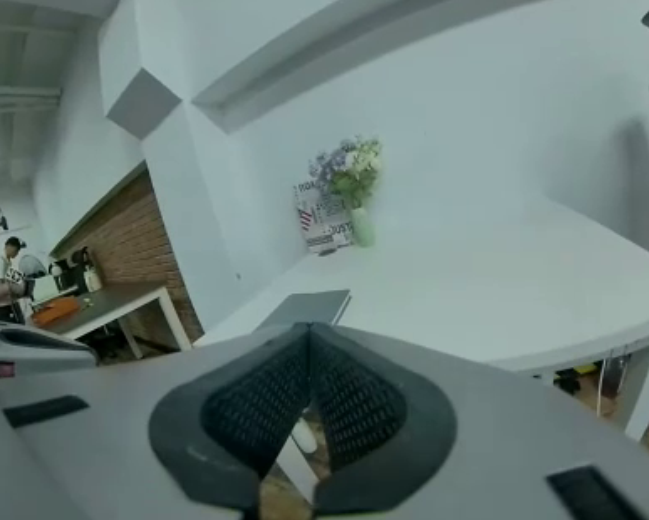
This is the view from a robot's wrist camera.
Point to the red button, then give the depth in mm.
not in this picture
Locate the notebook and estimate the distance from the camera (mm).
309,307, 499mm
